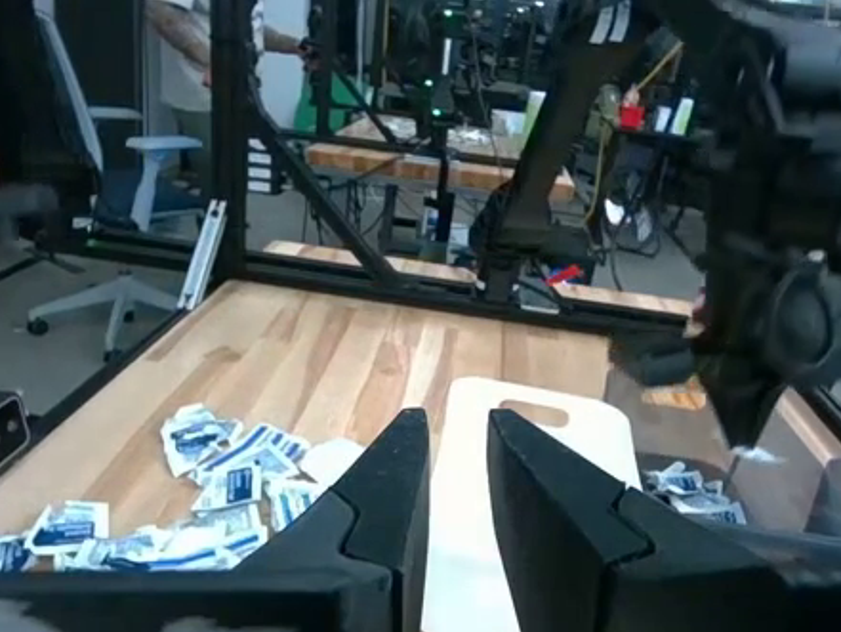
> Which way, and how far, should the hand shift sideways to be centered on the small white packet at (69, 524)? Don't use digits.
Left by two hundred forty-seven millimetres.
